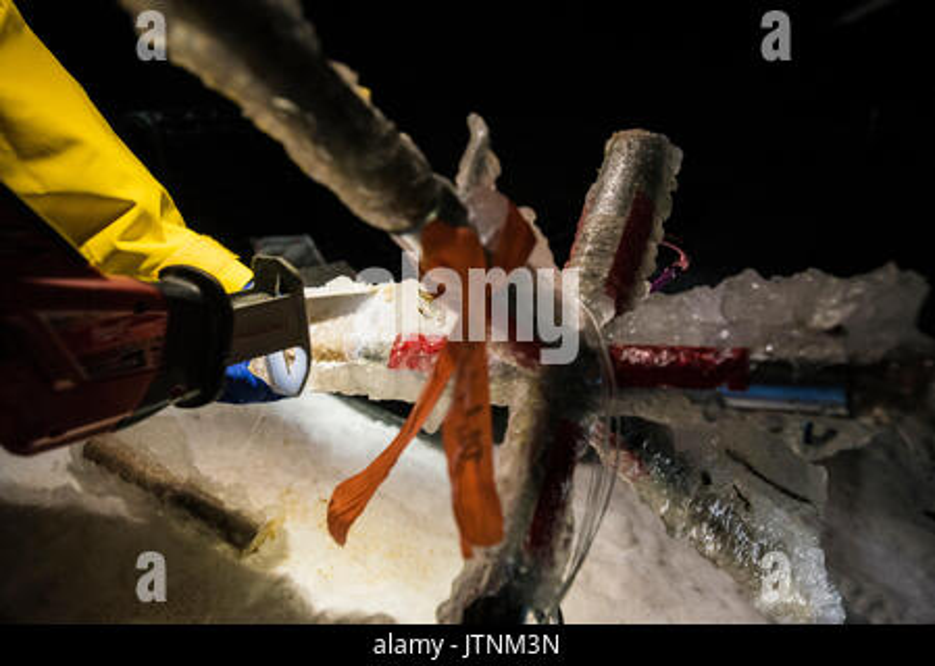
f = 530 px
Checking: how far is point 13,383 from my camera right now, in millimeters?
approximately 329mm
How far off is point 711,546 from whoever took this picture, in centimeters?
approximately 54.5cm
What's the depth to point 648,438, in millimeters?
approximately 555mm
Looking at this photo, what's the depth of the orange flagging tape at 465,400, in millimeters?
approximately 375mm
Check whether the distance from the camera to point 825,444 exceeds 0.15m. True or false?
true
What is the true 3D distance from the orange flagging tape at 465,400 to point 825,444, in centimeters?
approximately 26.5cm
